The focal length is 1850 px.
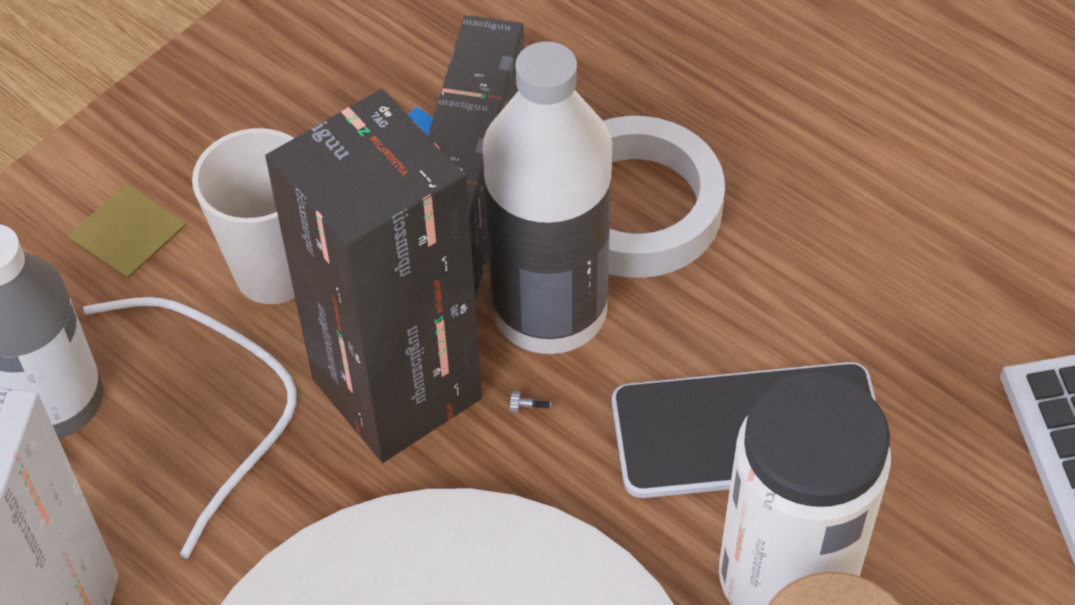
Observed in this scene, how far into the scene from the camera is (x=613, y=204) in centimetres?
112.3

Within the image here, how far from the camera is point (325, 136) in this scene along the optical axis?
2.933 feet

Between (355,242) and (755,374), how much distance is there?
0.285 metres

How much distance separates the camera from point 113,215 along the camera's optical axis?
1121 millimetres

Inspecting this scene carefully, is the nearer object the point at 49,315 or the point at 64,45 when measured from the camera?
the point at 49,315

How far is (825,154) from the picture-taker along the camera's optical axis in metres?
1.143

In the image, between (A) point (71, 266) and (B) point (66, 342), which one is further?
(A) point (71, 266)

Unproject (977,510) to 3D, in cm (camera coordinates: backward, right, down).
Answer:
(-100.0, 23.8, 11.3)

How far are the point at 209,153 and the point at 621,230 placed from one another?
0.250 metres

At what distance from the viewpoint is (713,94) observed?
1173 millimetres

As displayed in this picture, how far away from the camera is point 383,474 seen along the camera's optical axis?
1018 mm

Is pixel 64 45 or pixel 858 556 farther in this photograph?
pixel 64 45

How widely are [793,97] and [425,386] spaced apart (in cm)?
33.3

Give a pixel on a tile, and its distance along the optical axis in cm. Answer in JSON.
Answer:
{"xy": [127, 231], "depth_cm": 111.4}

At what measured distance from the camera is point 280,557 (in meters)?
0.966

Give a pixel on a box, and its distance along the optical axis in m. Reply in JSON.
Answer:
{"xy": [381, 271], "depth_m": 0.889}

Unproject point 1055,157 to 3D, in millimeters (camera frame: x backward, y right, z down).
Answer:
(-1140, 319, -90)

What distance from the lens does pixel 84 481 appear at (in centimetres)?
101.9

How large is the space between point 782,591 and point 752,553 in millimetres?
49
